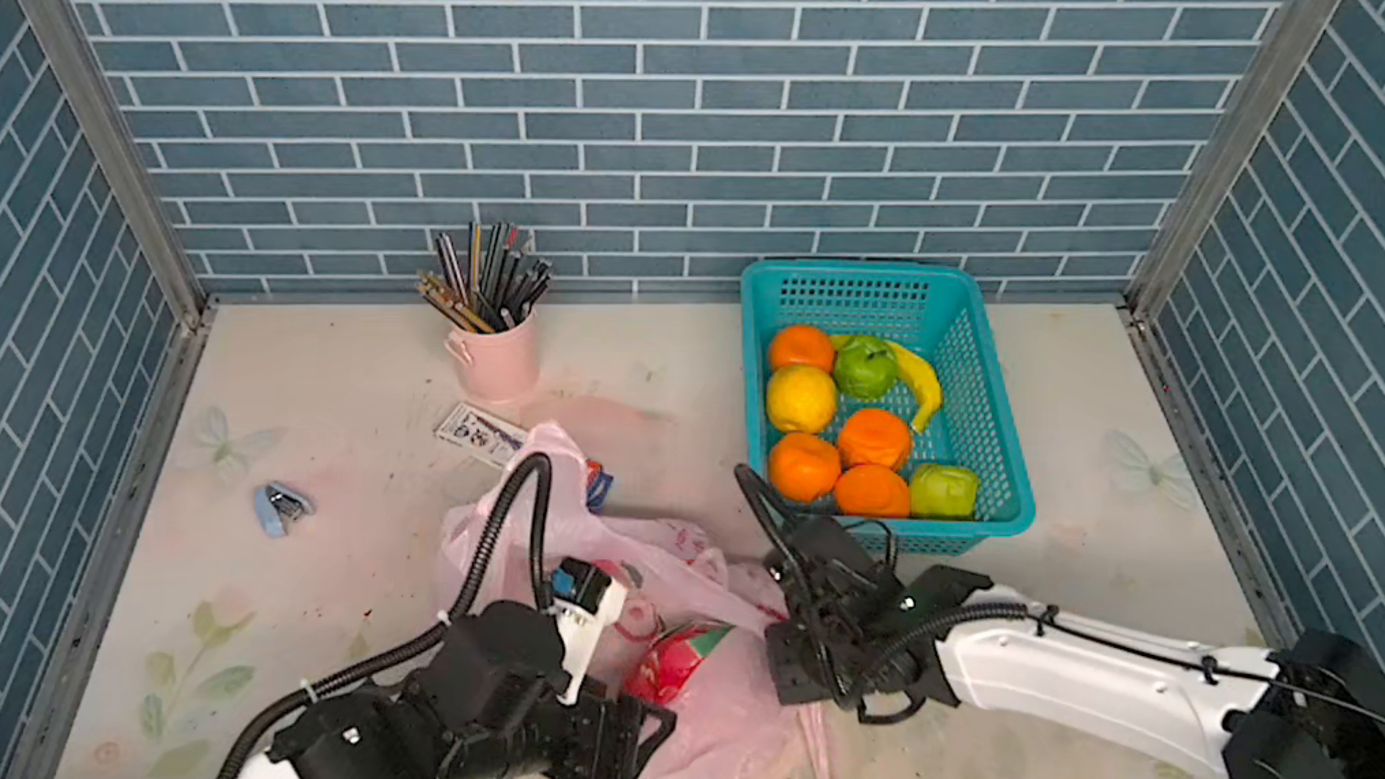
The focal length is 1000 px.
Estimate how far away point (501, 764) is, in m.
0.628
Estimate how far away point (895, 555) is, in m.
0.761
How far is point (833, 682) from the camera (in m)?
0.753
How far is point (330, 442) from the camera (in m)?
1.095
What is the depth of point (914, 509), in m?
0.994
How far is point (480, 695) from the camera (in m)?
0.572
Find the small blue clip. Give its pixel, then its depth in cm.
(276, 504), 102.3 cm
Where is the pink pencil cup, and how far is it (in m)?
(494, 367), 1.081 m
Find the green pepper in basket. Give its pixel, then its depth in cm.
(867, 363), 109.7 cm
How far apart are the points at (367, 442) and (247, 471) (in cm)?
12.8
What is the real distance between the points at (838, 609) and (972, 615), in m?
0.123
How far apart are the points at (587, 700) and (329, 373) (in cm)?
63.0
